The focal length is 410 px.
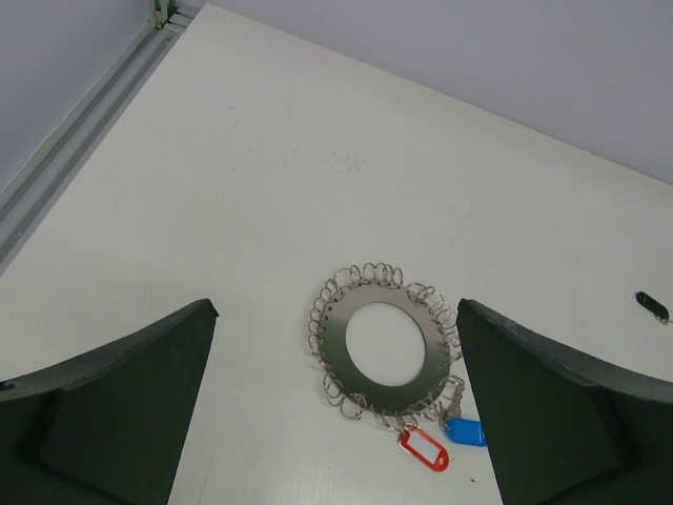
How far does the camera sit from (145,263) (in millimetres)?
375

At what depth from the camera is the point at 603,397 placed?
6.8 centimetres

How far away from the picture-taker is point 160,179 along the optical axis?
426mm

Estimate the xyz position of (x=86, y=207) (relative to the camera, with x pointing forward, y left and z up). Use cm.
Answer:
(38.7, 23.8, 4.9)

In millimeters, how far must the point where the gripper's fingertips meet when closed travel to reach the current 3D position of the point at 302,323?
247

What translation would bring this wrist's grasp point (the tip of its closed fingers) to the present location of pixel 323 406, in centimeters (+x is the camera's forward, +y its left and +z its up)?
(20.7, 1.2, -11.0)

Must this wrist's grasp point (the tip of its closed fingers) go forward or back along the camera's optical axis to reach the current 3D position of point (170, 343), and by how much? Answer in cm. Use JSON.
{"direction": "back", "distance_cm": 3.7}

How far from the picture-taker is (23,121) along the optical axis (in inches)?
16.62

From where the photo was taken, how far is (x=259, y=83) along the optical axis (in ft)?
1.795

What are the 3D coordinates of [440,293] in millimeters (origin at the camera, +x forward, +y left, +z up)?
(456, -112, -37)

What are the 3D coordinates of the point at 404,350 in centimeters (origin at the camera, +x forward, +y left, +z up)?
(40.7, -6.5, -9.0)

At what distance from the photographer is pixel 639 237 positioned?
627 millimetres

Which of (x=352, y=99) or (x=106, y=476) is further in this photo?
(x=352, y=99)

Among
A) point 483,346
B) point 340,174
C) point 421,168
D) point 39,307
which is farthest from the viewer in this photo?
point 421,168

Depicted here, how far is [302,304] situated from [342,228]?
10.7 cm

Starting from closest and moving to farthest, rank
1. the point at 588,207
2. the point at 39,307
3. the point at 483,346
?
the point at 483,346 → the point at 39,307 → the point at 588,207

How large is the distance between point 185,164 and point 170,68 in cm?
15.9

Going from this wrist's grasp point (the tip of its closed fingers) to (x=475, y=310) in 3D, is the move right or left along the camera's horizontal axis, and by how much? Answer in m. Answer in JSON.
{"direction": "right", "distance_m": 0.046}

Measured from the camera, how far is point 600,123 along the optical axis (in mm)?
685

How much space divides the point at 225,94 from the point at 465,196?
0.338 m

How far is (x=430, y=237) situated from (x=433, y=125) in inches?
8.47

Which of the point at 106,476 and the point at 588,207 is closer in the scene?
the point at 106,476

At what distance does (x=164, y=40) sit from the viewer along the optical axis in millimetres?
581

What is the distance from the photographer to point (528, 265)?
52.0 centimetres

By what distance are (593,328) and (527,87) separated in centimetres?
39.1

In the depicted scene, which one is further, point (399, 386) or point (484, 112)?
point (484, 112)

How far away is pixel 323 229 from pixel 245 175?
10.7cm
